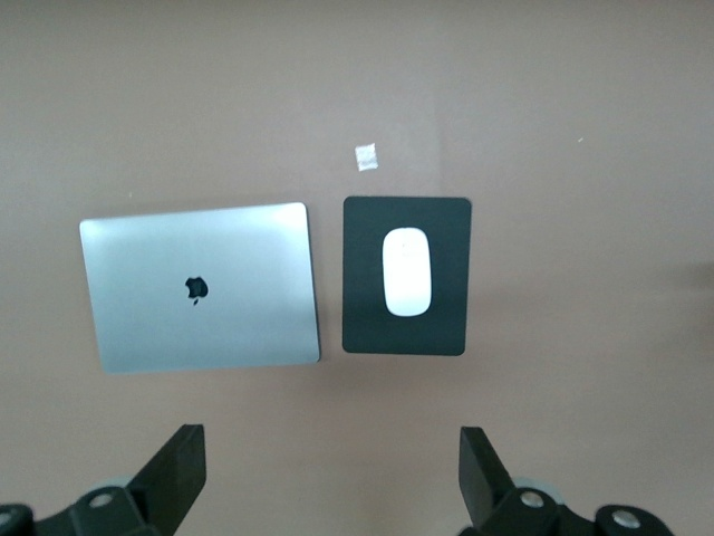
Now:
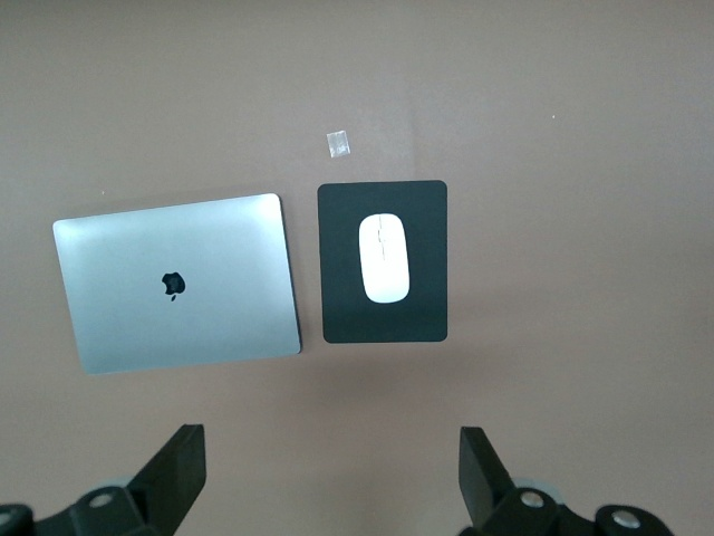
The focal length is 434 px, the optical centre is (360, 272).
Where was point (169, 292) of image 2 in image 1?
[191, 295]
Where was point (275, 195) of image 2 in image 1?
[301, 205]
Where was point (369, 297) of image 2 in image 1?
[390, 310]
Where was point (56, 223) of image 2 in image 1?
[83, 223]
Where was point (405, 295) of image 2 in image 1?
[426, 309]
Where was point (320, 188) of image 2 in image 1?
[346, 199]
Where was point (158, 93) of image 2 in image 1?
[190, 99]
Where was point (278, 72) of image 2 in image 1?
[310, 83]
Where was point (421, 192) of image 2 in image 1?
[446, 208]
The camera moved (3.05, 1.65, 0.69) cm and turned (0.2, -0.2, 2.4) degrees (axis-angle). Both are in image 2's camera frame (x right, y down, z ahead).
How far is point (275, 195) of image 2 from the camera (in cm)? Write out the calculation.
Match in image 1: (301, 205)
Lens distortion: small
With the camera's turn undone = (301, 205) rotated by (-0.2, 0.2, -2.4) degrees = (300, 209)
Parallax in x = 300 - 275 = 25 px
Pixels from centre = 300 - 360 = -60 px
Depth = (focal length * move right - pixels from centre * move ahead) / parallax = (434 * 3.05 - (-60) * 0.69) / 25 = (1323.7 - (-41.4)) / 25 = 1365.1 / 25 = 54.6 cm
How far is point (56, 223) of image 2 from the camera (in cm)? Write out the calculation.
Match in image 1: (83, 223)
Lens distortion: small
With the camera's turn undone = (83, 223) rotated by (-0.2, 0.2, -2.4) degrees = (83, 236)
Parallax in x = 83 - 56 = 27 px
Pixels from centre = 83 - 360 = -277 px
Depth = (focal length * move right - pixels from centre * move ahead) / parallax = (434 * 3.05 - (-277) * 0.69) / 27 = (1323.7 - (-191.13)) / 27 = 1514.83 / 27 = 56.1 cm
